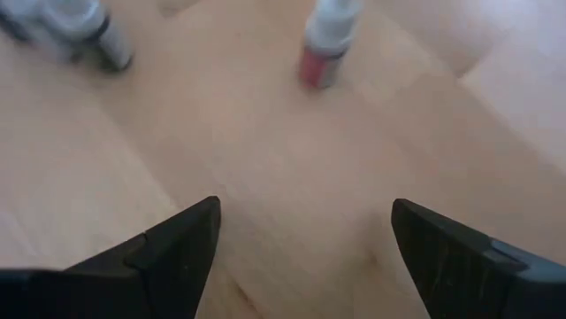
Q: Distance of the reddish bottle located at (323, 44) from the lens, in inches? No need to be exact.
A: Approximately 4in.
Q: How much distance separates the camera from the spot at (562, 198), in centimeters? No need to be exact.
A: The camera is 12cm from the spot at (562, 198).
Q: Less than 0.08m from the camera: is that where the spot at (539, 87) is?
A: no
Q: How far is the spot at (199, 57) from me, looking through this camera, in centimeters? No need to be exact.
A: I'd say 13cm.
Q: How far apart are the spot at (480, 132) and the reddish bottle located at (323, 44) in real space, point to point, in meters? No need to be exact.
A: 0.09m
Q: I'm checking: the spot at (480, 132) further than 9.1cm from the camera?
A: yes
